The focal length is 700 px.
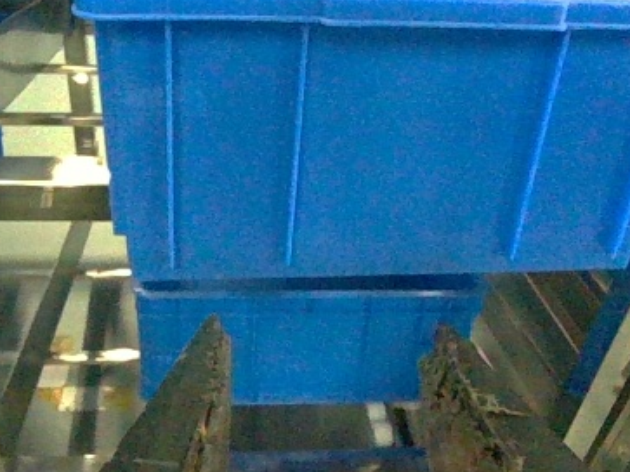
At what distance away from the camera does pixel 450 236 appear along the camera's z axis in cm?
41.0

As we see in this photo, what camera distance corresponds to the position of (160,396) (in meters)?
0.080

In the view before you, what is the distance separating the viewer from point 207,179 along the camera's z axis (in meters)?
0.366

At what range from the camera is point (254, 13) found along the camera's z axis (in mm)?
316

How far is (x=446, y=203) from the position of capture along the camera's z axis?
0.397m

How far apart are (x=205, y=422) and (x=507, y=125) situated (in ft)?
1.075

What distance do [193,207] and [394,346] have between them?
1.782 ft

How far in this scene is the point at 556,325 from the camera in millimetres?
996

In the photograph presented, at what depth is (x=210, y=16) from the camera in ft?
1.028

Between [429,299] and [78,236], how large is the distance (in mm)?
891

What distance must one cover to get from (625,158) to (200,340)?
1.204 ft

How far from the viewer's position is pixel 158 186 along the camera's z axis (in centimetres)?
36.5

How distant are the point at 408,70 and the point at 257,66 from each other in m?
0.076

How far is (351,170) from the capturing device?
0.376 m

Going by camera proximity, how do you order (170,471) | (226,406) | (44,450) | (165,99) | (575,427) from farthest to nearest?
1. (44,450)
2. (575,427)
3. (165,99)
4. (226,406)
5. (170,471)

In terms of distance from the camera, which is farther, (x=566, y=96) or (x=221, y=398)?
(x=566, y=96)

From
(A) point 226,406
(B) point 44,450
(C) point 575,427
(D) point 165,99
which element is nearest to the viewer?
(A) point 226,406

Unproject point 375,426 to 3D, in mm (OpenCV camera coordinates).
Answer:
(96, 304, 1146)

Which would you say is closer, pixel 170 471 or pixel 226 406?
pixel 170 471

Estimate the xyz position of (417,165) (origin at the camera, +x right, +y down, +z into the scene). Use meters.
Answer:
(0.055, -0.039, 0.380)

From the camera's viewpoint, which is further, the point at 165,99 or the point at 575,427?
the point at 575,427

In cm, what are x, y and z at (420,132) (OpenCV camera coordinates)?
(5.6, -5.5, 36.9)

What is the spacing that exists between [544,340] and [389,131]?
72.0cm
